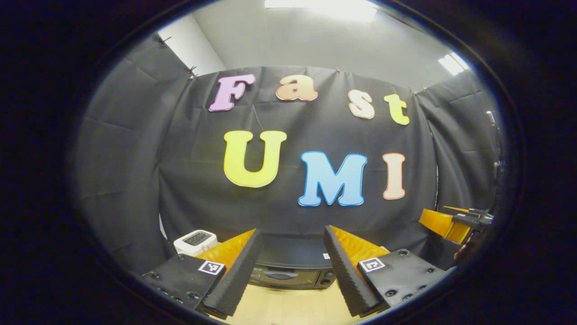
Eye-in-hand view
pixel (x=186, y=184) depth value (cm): 72.0
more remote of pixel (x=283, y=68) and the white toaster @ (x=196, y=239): pixel (x=283, y=68)
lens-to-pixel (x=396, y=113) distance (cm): 79.1
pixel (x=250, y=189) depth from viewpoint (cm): 74.5
